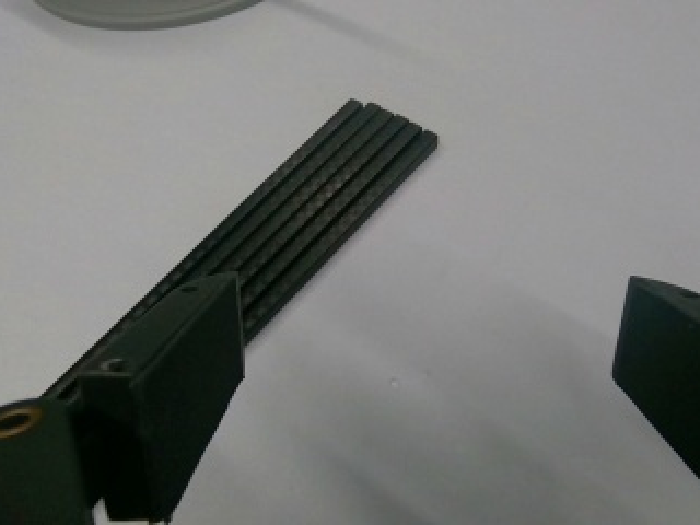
Q1. Tell me how far into the scene the long black ridged strip near 302,224 sits, measured from the camera.
A1. 16.0cm

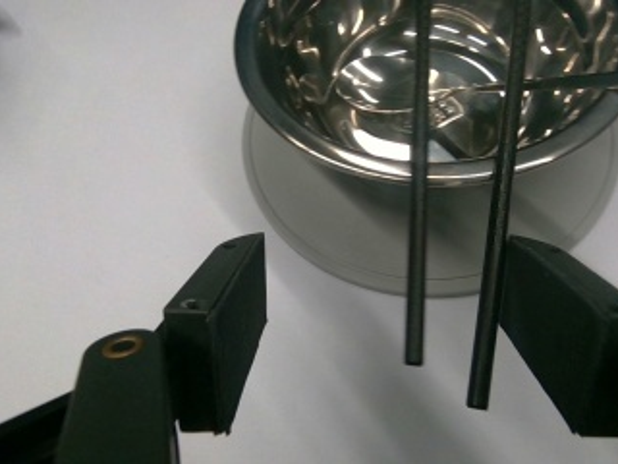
Q2. Tell me how far into the scene the point at 342,209 sits, measured from the camera.
A2. 16.5cm

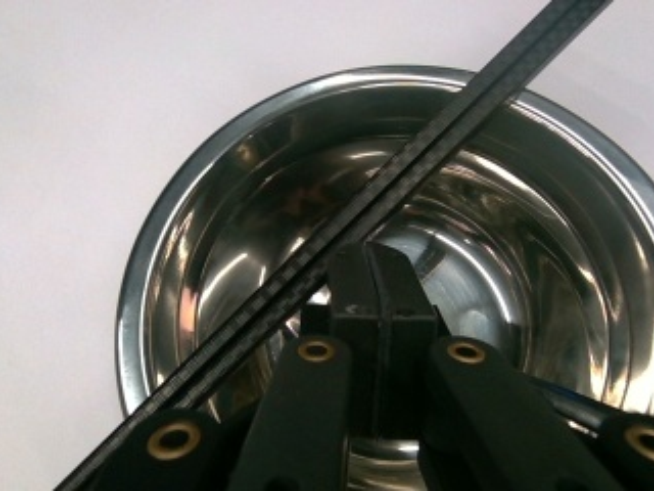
Q3. Tell me how far into the scene the shiny steel bowl near 593,205 sits, measured from the camera.
A3. 11.8cm

